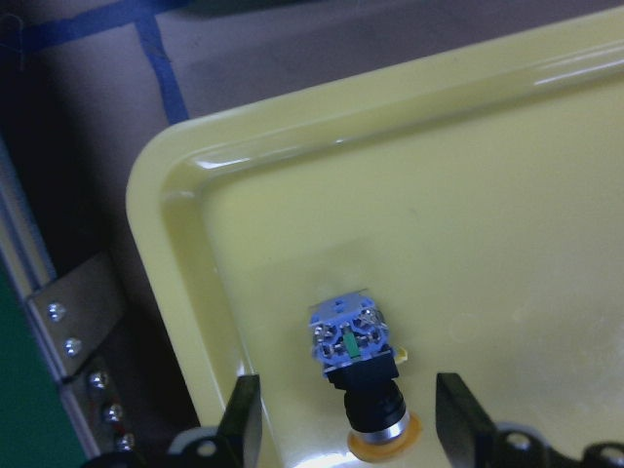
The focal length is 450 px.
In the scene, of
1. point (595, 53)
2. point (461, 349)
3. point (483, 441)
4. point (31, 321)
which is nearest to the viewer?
point (483, 441)

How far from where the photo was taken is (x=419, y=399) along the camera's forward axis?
243 millimetres

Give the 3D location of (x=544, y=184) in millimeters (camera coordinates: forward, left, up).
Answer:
(220, -112, 24)

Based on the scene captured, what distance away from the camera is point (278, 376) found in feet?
0.782

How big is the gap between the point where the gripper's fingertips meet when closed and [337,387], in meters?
0.052

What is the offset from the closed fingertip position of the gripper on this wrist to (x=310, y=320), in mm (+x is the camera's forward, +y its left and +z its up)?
(67, 13, 14)

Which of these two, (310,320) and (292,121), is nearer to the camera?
(292,121)

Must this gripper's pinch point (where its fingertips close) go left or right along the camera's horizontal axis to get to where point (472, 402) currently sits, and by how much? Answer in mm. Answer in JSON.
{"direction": "right", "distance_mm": 34}

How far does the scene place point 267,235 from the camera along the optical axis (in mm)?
222

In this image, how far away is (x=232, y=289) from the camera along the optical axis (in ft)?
0.747

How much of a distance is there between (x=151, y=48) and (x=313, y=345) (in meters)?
0.155

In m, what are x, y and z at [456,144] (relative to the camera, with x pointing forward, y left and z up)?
(0.215, -0.068, 0.042)

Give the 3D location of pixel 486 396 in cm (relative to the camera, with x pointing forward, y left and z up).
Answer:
(24.3, -9.2, -8.7)

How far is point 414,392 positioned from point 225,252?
124 mm

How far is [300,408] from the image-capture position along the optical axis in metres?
0.242

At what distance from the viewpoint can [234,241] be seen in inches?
8.76

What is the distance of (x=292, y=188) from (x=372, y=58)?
71 millimetres

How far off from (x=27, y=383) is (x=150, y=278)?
0.191 ft

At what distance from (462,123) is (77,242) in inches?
7.52

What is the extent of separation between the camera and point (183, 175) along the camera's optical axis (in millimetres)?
195

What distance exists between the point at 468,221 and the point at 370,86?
0.284 ft

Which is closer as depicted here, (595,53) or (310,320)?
(595,53)

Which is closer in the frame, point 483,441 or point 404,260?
point 483,441

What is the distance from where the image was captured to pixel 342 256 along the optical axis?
22.6 centimetres

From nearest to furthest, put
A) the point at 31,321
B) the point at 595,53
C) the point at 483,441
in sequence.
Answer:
the point at 483,441, the point at 31,321, the point at 595,53

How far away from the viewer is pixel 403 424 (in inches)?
8.30

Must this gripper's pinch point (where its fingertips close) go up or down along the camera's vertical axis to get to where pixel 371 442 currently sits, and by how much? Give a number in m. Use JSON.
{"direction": "down", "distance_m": 0.039}
